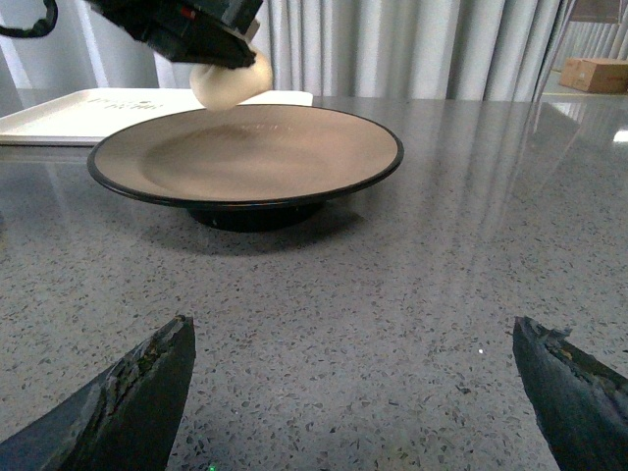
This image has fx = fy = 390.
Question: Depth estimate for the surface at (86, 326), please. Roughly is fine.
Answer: about 19 centimetres

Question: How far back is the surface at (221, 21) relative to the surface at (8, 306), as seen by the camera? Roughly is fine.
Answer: about 4 centimetres

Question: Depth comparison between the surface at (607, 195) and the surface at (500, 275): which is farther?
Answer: the surface at (607, 195)

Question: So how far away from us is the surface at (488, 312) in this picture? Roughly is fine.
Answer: about 20 centimetres

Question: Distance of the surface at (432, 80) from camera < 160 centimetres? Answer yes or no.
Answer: yes

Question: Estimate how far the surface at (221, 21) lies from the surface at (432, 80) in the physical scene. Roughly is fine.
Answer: about 53 centimetres

